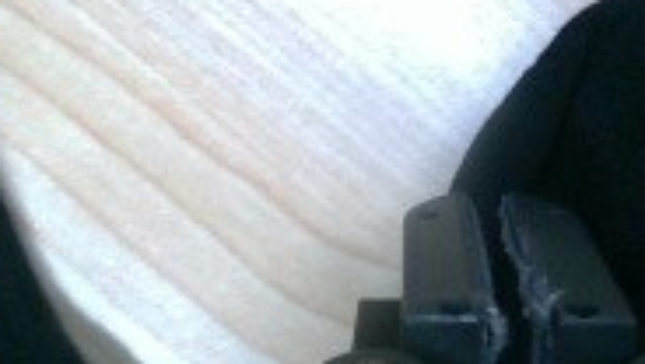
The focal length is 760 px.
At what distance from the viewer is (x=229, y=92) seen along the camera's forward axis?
0.124 metres

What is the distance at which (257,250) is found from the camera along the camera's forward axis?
116 mm

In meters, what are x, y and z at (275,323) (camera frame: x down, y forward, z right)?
(0.021, 0.113, -0.007)

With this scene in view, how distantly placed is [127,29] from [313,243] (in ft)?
0.154

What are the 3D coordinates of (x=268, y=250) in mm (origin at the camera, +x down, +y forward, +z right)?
(10, 116, -8)

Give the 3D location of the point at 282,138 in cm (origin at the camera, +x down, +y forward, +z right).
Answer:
(-0.7, 12.1, -0.6)

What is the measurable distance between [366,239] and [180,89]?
0.126 feet

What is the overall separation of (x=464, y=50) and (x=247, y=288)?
50mm

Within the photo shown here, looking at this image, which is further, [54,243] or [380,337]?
[54,243]

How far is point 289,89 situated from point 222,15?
0.67 inches

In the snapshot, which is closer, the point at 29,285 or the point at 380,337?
the point at 380,337

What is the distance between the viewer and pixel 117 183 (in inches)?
4.81

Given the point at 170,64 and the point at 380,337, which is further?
the point at 170,64

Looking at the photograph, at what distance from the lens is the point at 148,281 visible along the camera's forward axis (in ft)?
0.385

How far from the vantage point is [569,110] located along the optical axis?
0.312 ft

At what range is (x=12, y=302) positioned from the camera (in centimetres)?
11.7

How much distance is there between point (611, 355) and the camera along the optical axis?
71 millimetres

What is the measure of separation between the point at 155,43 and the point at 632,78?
74 mm

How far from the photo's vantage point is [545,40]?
119mm

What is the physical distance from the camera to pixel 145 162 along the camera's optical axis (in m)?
0.122

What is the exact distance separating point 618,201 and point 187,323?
2.52 inches
